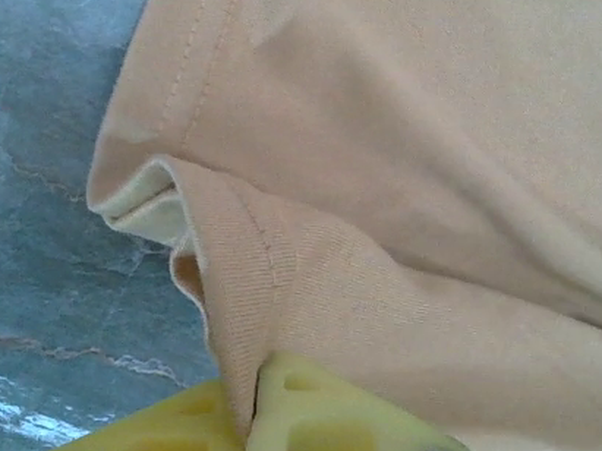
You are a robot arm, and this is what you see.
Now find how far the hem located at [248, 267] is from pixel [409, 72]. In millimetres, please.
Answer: 65 mm.
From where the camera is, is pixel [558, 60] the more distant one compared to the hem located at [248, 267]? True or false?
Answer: True.
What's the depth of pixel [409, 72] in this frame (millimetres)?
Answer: 135 mm.
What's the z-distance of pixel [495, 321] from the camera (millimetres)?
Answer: 162 mm.
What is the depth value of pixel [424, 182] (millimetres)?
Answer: 143 mm.
